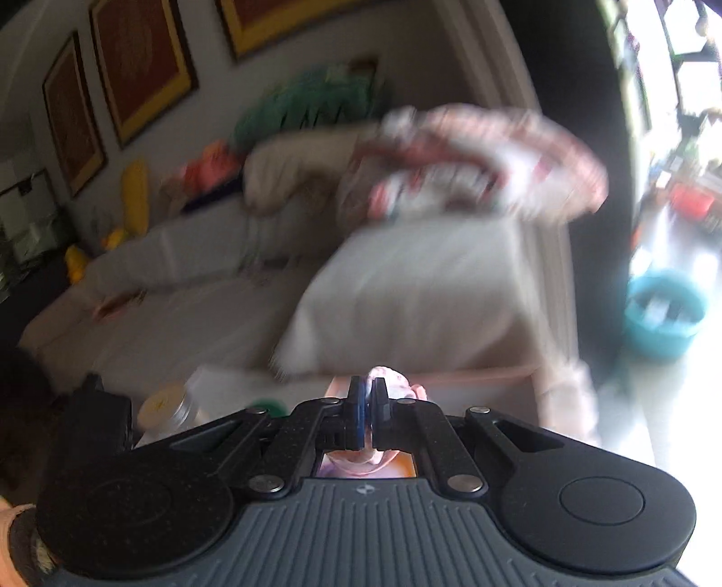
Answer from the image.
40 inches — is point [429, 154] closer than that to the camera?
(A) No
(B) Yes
B

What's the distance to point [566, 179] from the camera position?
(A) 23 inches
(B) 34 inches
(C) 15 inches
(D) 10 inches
C

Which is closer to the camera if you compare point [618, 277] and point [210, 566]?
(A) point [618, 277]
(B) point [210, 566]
B

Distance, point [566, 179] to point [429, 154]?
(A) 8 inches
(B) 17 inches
A

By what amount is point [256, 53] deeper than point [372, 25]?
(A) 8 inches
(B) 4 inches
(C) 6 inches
C

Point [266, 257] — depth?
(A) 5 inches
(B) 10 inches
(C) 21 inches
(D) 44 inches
D

